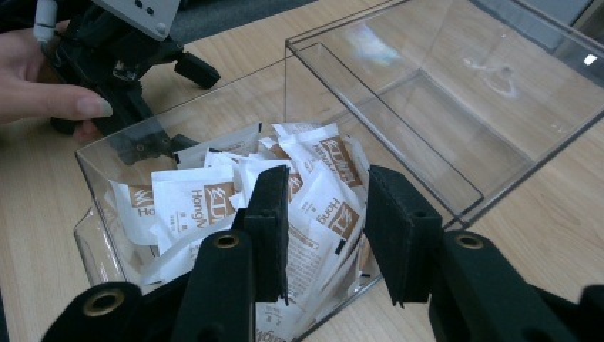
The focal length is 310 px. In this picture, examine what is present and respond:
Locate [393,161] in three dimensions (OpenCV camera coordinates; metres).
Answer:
(0.052, -0.005, 0.175)

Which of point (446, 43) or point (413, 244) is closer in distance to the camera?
point (413, 244)

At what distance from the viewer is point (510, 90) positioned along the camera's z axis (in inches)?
11.13

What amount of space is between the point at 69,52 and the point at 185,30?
1292 mm

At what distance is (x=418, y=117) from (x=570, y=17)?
133.2cm

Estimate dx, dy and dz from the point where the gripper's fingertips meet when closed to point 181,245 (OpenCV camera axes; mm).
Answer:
(-71, 32, 47)

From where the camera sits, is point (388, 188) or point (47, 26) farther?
point (47, 26)

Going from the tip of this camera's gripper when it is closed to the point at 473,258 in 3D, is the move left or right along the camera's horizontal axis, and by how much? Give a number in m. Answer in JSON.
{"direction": "right", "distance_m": 0.028}

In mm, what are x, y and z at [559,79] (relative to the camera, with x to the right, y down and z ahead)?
(203, -72, 242)

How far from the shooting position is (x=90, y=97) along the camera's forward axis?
0.207 meters

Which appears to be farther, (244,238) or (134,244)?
(134,244)

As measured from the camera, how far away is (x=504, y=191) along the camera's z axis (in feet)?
0.503

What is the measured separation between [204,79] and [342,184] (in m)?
0.196

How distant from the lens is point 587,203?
278mm

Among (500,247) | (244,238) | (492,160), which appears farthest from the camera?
(492,160)

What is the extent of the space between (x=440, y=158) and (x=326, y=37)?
118mm

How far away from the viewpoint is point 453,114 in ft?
1.066

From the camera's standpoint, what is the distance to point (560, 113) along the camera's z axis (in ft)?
0.835

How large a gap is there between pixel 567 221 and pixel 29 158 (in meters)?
0.479

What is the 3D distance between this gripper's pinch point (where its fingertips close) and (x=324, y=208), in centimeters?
8.9

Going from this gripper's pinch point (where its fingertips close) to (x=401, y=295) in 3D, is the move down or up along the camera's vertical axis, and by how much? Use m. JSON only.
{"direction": "down", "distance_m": 0.026}

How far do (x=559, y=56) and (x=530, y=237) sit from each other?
0.475 ft

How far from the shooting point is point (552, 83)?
24.8cm

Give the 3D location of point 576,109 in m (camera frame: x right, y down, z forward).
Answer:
(0.217, -0.049, 0.242)

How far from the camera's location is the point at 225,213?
0.190 m

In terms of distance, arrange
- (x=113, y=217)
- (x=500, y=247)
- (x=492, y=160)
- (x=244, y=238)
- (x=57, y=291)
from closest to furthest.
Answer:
(x=244, y=238) < (x=113, y=217) < (x=57, y=291) < (x=500, y=247) < (x=492, y=160)

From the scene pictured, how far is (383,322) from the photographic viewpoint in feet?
0.719
